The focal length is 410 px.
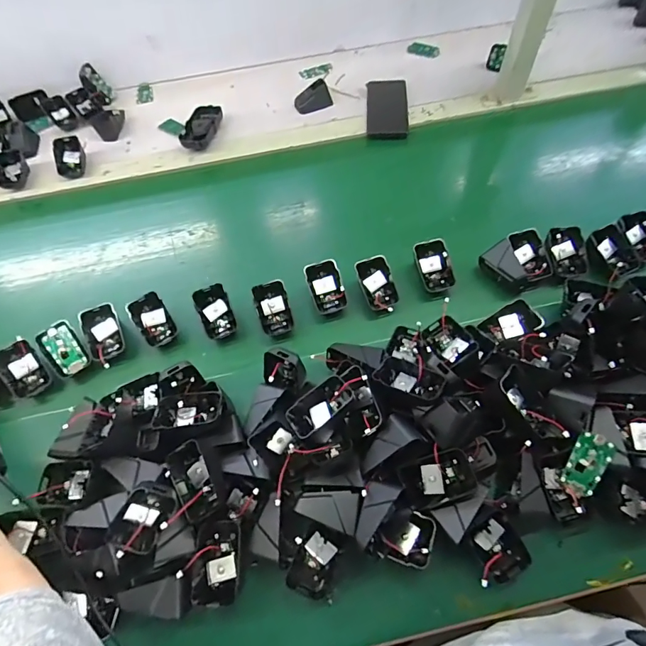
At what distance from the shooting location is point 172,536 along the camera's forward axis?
0.40m

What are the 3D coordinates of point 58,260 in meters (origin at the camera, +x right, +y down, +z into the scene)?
(-0.404, -0.095, 0.626)

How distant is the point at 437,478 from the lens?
1.340 feet

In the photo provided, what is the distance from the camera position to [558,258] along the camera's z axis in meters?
0.55

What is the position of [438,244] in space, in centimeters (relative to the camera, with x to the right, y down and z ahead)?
(15.4, -10.5, 54.8)

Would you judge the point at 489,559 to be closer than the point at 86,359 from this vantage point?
Yes

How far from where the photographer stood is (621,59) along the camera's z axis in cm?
90.9

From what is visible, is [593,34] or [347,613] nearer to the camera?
[347,613]

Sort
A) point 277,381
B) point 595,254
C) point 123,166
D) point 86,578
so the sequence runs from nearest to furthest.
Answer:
point 86,578 < point 277,381 < point 595,254 < point 123,166

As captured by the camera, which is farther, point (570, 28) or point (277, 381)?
point (570, 28)

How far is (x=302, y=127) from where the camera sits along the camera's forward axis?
0.75 metres

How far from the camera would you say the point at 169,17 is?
2.642ft

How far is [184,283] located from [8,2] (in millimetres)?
638

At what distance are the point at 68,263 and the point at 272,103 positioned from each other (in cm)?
47.3

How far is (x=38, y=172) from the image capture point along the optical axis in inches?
28.35

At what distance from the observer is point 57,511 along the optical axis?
0.42m

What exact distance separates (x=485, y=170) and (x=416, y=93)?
0.21 meters

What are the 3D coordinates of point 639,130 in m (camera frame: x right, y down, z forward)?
(0.618, -0.375, 0.802)

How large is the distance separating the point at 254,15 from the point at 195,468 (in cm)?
88.8

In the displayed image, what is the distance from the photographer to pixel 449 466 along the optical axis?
1.340ft

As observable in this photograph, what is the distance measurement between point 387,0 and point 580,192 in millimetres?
527

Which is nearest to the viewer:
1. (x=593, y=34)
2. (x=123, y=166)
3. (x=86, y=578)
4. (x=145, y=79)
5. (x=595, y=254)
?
(x=86, y=578)

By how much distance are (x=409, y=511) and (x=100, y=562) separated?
29.6cm
